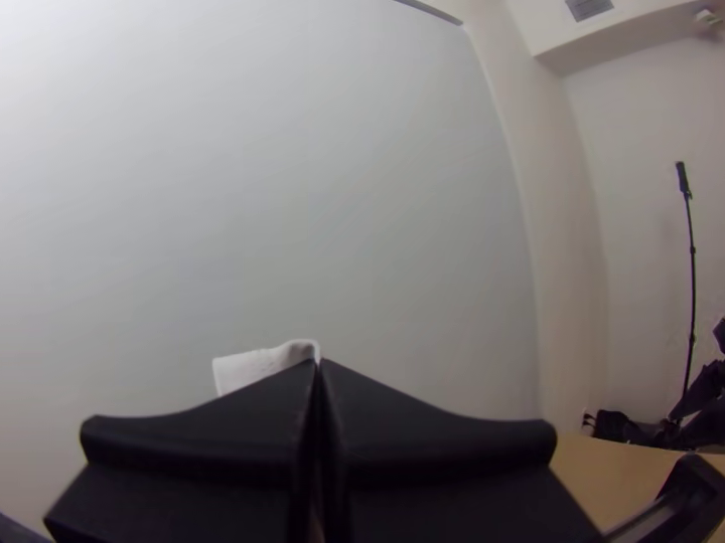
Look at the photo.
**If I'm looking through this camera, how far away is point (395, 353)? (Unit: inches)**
The depth is 26.3 inches.

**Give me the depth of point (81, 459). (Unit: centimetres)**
That's 33.1 centimetres.

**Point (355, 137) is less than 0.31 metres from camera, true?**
No.

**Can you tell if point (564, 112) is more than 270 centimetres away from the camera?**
No.

